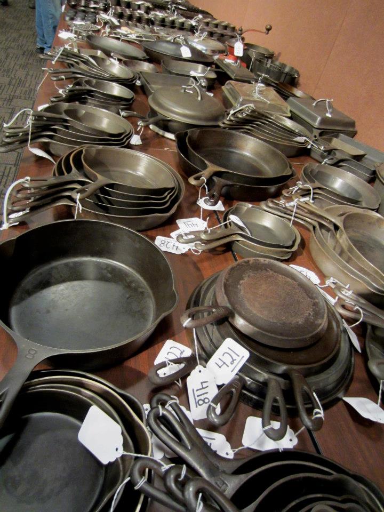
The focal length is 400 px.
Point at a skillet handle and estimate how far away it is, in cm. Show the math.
Pixel: (180, 440)
Edge pixels: (150, 410), (222, 484)
Size in pixels = √((222 − 150)² + (484 − 410)²) = 103 px
True size ≈ 11.6 cm
Depth = focal length × true size / size in pixels = 400 × 11.6 / 103 = 45.0 cm
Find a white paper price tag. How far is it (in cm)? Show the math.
Pixel: (101, 436)
Edge pixels: (89, 409), (113, 461)
Size in pixels = √((113 − 89)² + (461 − 409)²) = 57 px
True size ≈ 6.6 cm
Depth = focal length × true size / size in pixels = 400 × 6.6 / 57 = 46.3 cm
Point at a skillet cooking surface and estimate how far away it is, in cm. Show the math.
Pixel: (81, 304)
Edge pixels: (10, 306), (153, 301)
Size in pixels = √((153 − 10)² + (306 − 301)²) = 143 px
True size ≈ 23.0 cm
Depth = focal length × true size / size in pixels = 400 × 23.0 / 143 = 64.3 cm
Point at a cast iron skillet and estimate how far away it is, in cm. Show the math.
Pixel: (264, 309)
Edge pixels: (187, 310), (327, 317)
Size in pixels = √((327 − 187)² + (317 − 310)²) = 140 px
True size ≈ 21.4 cm
Depth = focal length × true size / size in pixels = 400 × 21.4 / 140 = 61.1 cm
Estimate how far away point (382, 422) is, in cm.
59.7
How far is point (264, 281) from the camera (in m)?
0.66
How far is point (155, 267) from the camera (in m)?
0.69
